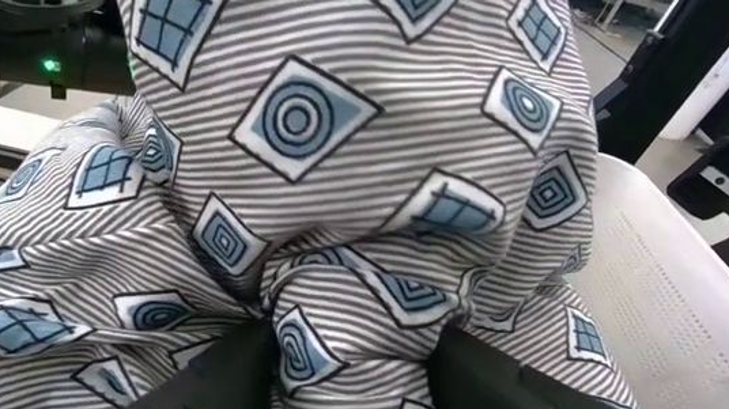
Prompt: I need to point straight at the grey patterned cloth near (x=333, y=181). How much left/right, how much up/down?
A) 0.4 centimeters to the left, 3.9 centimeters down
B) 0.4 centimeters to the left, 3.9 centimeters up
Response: B

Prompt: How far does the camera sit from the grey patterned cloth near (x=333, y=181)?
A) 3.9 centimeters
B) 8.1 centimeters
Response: B

